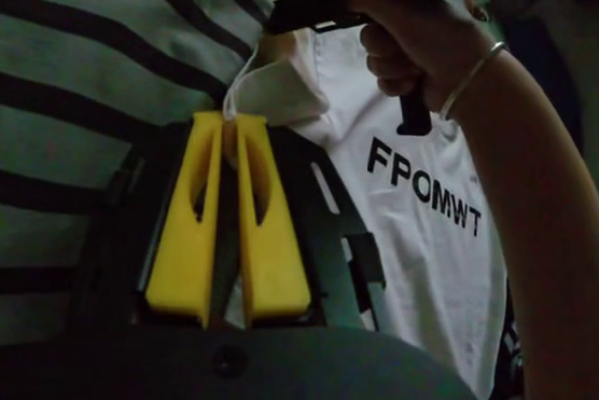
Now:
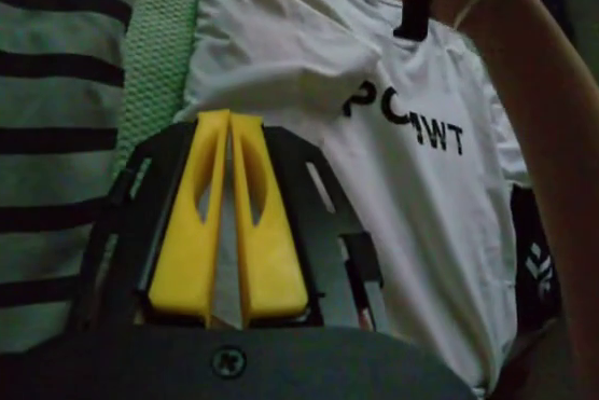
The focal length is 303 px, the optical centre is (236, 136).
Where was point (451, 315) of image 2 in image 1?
hidden
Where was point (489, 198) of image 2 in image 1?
[483, 275]
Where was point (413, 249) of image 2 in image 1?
[414, 306]
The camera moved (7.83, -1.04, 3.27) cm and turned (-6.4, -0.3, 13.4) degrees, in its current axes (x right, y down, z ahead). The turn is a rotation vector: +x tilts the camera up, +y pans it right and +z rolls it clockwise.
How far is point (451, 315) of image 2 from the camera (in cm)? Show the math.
Same point in image 1: hidden, so can't triangulate
Depth by eye ≈ 36.6 cm
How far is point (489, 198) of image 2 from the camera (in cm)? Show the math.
Same point in image 1: (483, 275)
Lens distortion: too large to triangulate
Depth by eye ≈ 45.5 cm
